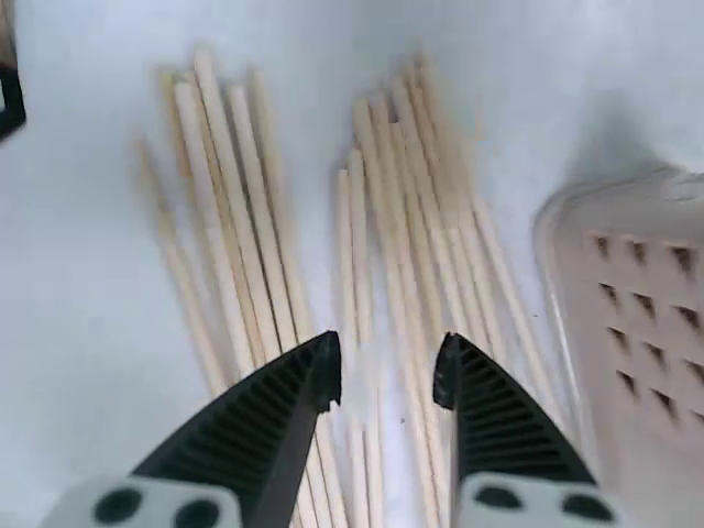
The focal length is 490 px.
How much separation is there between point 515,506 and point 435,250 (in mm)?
122

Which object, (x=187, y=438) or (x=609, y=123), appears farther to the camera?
(x=609, y=123)

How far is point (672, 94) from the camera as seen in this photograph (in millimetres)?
201

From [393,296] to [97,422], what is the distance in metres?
0.11

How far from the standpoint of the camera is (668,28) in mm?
197

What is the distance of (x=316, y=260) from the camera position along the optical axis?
0.18 m

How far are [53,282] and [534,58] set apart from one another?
0.19 meters

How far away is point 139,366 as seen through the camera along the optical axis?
17.4 cm

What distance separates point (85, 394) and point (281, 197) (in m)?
0.10

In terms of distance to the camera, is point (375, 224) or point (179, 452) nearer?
point (179, 452)

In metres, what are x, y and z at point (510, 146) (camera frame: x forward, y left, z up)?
(0.191, -0.057, 0.045)

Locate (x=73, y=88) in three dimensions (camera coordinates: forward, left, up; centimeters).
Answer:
(15.7, 9.2, 5.6)

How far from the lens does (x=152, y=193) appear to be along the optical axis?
0.17 m

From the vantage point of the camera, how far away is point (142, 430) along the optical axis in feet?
0.58

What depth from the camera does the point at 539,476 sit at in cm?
8.1

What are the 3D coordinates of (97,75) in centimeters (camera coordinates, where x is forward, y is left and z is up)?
(15.8, 8.5, 6.0)

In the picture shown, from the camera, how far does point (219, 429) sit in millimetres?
93

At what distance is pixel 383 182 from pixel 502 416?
0.11m

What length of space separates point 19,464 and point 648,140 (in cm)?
26.5

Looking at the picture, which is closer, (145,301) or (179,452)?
(179,452)

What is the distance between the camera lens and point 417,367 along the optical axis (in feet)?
0.63
